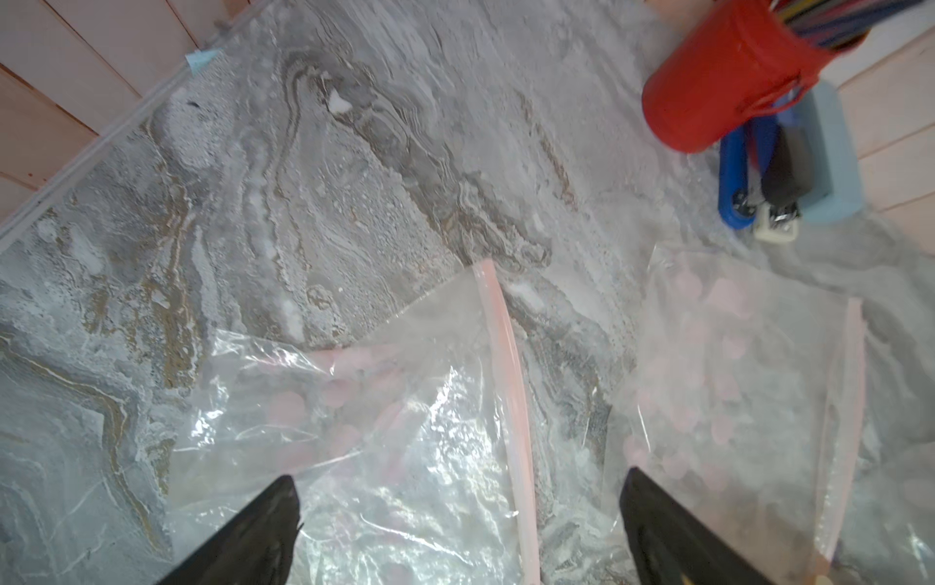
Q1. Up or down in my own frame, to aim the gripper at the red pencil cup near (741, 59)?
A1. up

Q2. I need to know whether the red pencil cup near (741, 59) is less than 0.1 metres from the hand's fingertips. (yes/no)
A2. no

